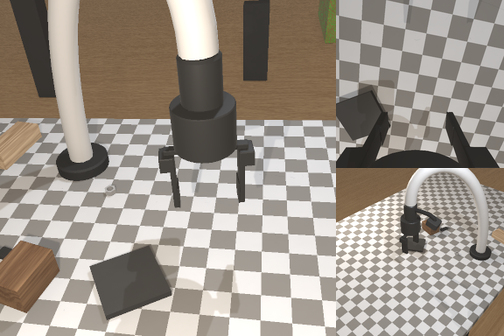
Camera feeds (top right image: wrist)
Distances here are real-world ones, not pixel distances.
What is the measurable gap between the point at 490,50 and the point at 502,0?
0.075 m

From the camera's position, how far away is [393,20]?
0.199 m

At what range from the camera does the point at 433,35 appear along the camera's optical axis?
207mm

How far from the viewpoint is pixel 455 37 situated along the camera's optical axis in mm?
208

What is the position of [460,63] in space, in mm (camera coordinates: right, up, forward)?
(71, 37, 221)

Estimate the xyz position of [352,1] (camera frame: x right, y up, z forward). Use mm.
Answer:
(-102, 124, 190)

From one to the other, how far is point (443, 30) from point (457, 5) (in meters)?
0.041

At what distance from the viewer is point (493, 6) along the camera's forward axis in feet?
0.642

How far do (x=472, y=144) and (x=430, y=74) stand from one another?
0.186 meters

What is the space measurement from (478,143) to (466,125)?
58mm

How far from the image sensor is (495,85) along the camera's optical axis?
23.6cm

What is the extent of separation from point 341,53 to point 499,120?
0.325m

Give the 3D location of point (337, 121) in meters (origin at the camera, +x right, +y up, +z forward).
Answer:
(-0.166, -0.075, 0.252)

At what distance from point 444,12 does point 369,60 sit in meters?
0.146

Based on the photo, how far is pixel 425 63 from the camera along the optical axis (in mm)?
220

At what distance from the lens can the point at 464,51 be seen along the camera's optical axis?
0.706 feet

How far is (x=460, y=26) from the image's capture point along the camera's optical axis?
0.203 m

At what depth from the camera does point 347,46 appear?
0.209 m
